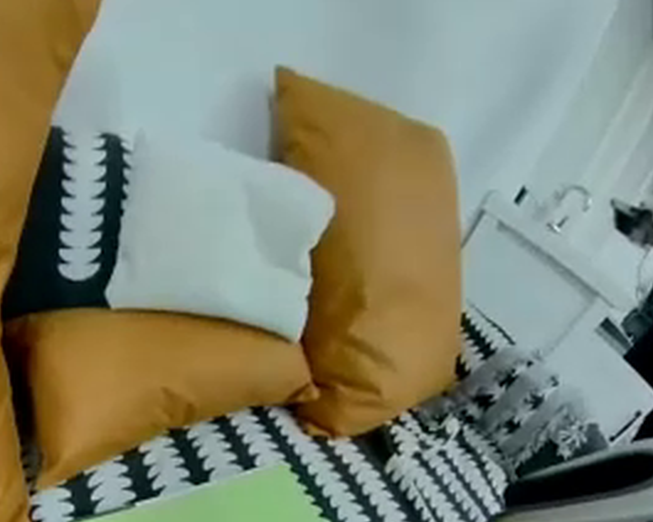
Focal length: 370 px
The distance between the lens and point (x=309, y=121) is 511 mm.
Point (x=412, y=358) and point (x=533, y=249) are 761 mm apart.
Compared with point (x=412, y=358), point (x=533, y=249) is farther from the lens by 551 mm.
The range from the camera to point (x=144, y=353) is 333 mm.
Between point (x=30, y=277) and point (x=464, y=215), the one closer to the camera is point (x=30, y=277).
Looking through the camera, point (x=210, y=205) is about 386 mm away.
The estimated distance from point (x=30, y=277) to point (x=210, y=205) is 205 mm.
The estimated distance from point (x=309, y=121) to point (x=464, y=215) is 796 mm.
